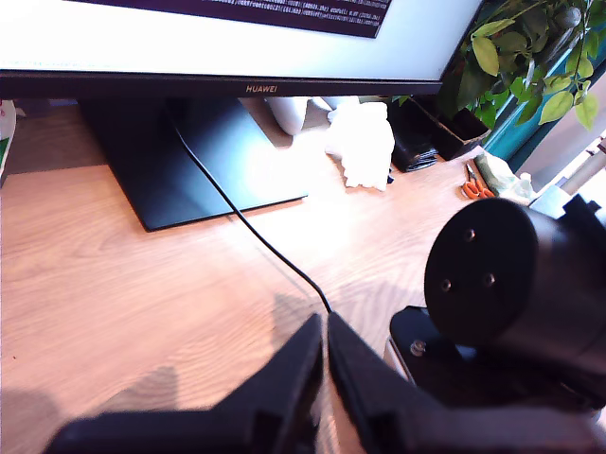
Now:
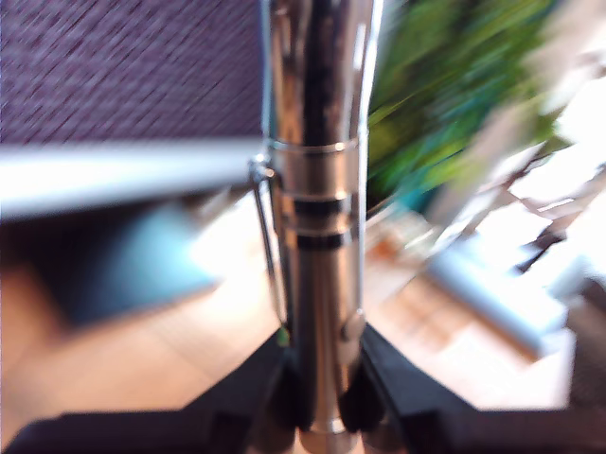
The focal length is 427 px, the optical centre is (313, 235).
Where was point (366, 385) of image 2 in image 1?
on the gripper
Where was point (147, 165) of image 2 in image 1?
[240, 46]
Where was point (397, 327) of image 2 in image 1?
hidden
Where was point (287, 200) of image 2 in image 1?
moved
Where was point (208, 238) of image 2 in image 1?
[289, 154]
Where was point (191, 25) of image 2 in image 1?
out of view
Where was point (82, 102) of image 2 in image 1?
out of view
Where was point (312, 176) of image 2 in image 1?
moved
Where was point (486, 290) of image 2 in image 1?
hidden
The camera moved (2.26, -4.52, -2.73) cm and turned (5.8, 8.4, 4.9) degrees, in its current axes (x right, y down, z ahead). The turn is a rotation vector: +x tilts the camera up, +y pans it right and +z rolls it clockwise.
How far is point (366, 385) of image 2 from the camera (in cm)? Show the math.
Same point in image 1: it moves with the camera, so can't triangulate
Estimated depth ~ 9.9 cm
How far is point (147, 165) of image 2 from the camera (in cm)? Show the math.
Same point in image 1: (240, 46)
Lens distortion: small
Corrected for the turn = (240, 46) rotated by (-5.8, -8.4, -4.9) degrees = (163, 99)
Shift in y = 99 - 165 = -66 px
Pixels from centre = 99 - 235 = -136 px
Depth = (focal length * move down - pixels from centre * move ahead) / shift = (427 * (-4.52) - (-136) * (-2.73)) / (-66) = (-1930.04 - 371.28) / (-66) = -2301.32 / (-66) = 34.9 cm
